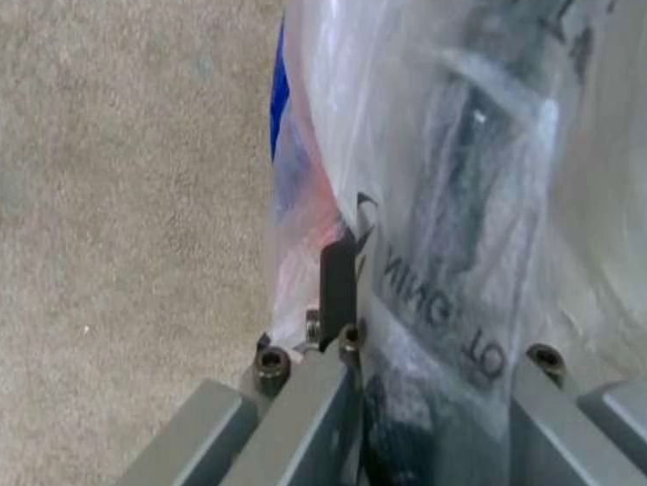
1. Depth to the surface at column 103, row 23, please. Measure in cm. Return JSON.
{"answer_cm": 36.6}
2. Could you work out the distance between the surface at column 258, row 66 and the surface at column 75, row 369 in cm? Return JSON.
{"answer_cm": 26.2}
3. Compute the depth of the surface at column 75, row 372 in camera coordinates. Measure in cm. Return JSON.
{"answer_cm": 38.4}
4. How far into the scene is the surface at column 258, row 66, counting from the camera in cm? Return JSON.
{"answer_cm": 39.8}
